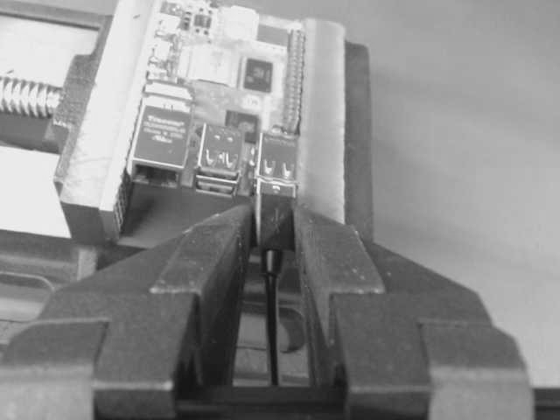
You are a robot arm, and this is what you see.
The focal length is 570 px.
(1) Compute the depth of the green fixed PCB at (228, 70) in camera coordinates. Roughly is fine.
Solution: About 0.18 m
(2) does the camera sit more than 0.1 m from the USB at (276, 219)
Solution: Yes
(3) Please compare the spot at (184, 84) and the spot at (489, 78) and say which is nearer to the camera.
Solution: The spot at (184, 84)
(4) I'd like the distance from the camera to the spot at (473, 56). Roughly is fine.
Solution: About 0.29 m
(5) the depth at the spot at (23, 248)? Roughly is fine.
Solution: About 0.17 m
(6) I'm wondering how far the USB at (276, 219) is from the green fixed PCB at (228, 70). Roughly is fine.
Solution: About 0.05 m
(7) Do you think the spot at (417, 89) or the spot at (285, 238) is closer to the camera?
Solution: The spot at (285, 238)
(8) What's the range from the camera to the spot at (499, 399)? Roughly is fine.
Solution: About 0.07 m
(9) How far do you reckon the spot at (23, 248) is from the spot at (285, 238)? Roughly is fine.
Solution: About 0.08 m
